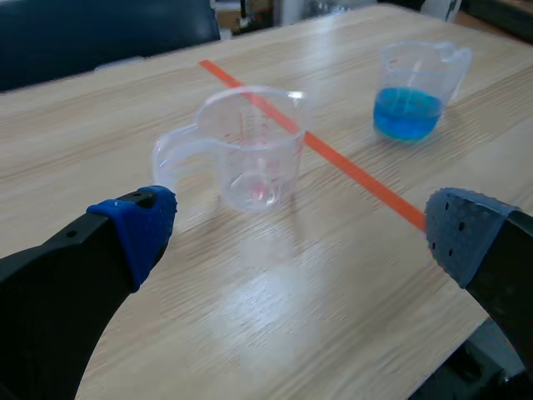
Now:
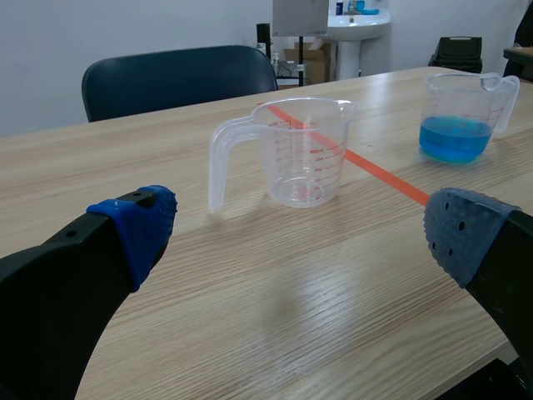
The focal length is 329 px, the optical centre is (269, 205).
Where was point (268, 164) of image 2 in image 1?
[221, 174]
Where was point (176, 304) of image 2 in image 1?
[142, 350]
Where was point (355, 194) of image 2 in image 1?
[312, 188]
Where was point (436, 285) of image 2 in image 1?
[394, 295]
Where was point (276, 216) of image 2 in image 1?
[233, 224]
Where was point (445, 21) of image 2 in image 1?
out of view
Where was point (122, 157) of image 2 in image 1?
[46, 150]
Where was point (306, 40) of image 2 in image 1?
out of view
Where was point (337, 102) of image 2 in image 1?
[291, 95]
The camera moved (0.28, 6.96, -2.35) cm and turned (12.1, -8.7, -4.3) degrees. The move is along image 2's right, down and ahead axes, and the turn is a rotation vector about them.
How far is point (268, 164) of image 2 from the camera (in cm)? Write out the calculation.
Same point in image 1: (221, 174)
Lens distortion: small
With the camera's turn undone = (221, 174) rotated by (-12.1, 8.7, 4.3) degrees = (271, 242)
Shift in y = 242 - 164 = 78 px
Pixels from centre = 242 - 205 = 37 px
Depth = (focal length × move down - pixels from centre × move ahead) / shift = (329 × 6.96 - 37 × (-2.35)) / 78 = (2289.84 - (-86.95)) / 78 = 2376.79 / 78 = 30.5 cm
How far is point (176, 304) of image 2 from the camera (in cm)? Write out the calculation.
Same point in image 1: (142, 350)
Lens distortion: small
With the camera's turn undone = (142, 350) rotated by (-12.1, 8.7, 4.3) degrees = (171, 423)
Shift in y = 423 - 304 = 119 px
Pixels from centre = 423 - 205 = 218 px
Depth = (focal length × move down - pixels from centre × move ahead) / shift = (329 × 6.96 - 218 × (-2.35)) / 119 = (2289.84 - (-512.3)) / 119 = 2802.14 / 119 = 23.5 cm
